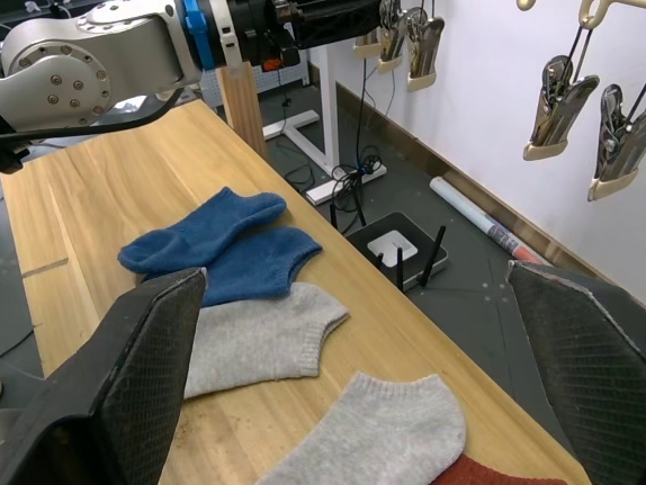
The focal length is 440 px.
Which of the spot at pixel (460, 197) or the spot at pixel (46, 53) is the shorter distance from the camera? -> the spot at pixel (46, 53)
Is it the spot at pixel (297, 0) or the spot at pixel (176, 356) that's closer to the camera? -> the spot at pixel (176, 356)
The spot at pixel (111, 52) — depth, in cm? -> 26.0 centimeters
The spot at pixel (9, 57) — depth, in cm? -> 24.2 centimeters
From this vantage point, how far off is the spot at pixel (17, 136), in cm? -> 25.7 centimeters
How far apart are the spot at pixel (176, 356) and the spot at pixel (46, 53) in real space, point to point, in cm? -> 24.2 centimeters
